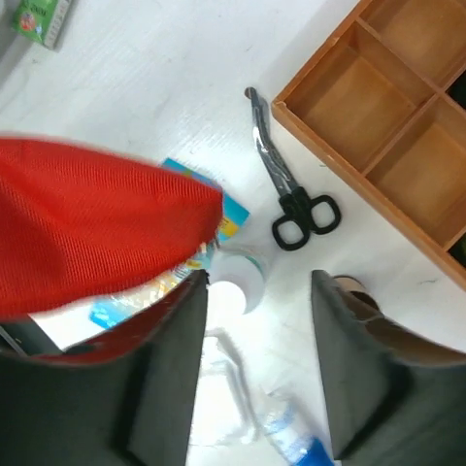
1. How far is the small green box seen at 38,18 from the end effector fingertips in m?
roughly 0.331 m
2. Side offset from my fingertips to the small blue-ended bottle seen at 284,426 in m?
right 0.020 m
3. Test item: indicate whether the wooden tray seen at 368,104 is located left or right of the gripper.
right
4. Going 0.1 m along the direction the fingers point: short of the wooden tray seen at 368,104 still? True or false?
true
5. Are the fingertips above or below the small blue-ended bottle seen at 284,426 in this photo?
above
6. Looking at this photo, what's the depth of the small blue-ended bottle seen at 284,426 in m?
roughly 0.325 m
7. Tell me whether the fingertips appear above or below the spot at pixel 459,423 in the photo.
above
